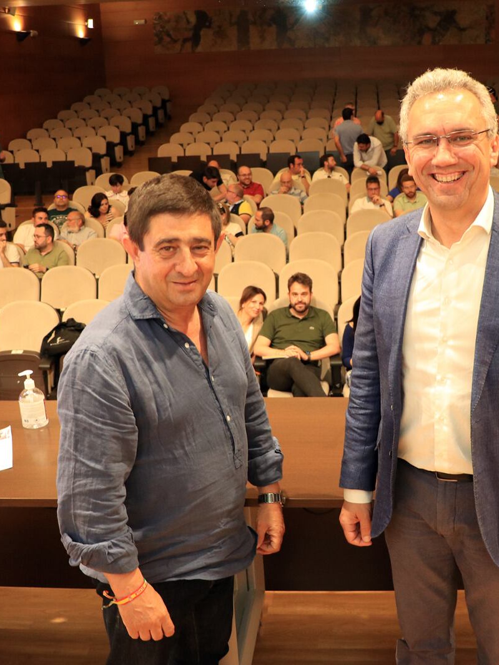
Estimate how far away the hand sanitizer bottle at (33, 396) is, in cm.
243.9
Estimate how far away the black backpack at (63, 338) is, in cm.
441.0
